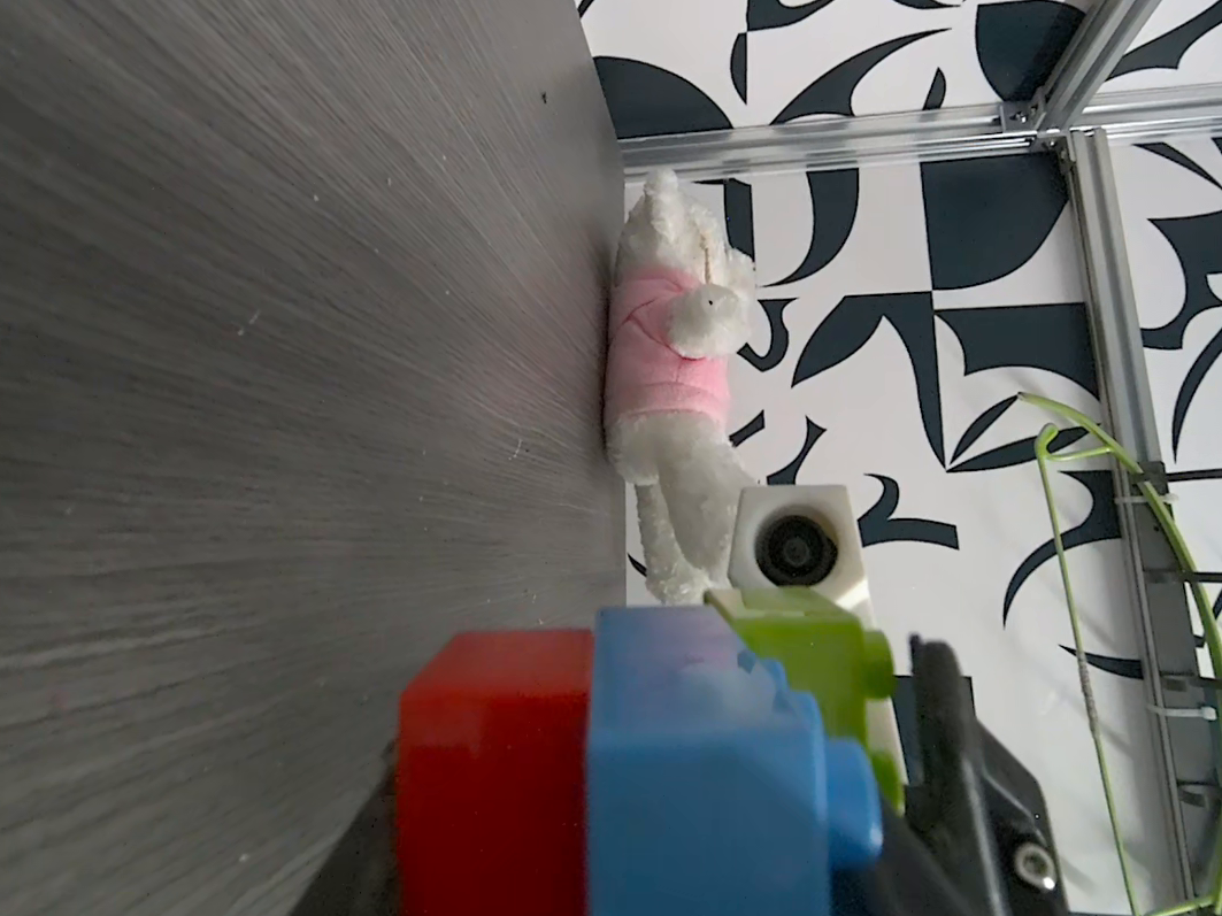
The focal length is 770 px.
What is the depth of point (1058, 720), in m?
0.622
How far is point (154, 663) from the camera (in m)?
0.138
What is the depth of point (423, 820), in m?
0.078
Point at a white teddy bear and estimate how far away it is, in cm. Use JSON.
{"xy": [685, 283], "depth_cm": 55.3}
